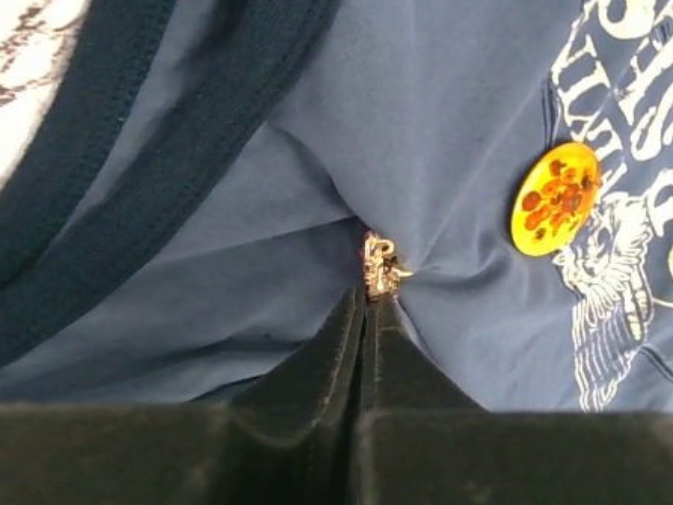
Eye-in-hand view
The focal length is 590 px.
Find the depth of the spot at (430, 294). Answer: Approximately 19.1 cm
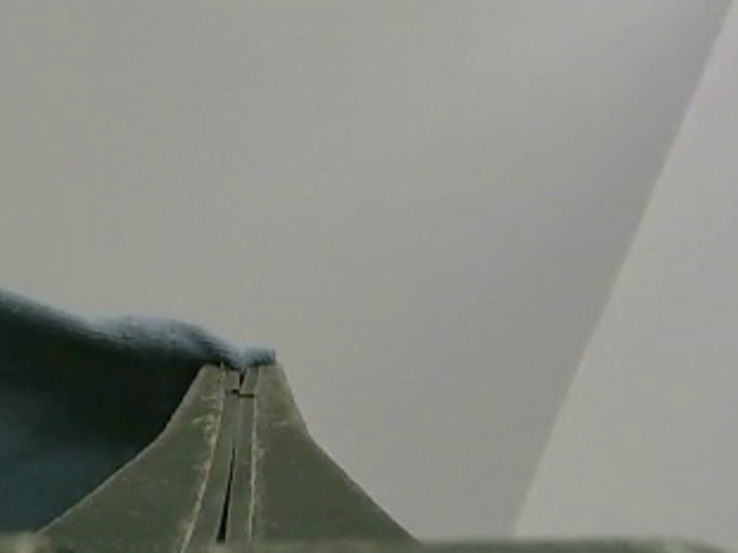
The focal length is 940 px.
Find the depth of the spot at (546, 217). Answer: Approximately 77.7 cm
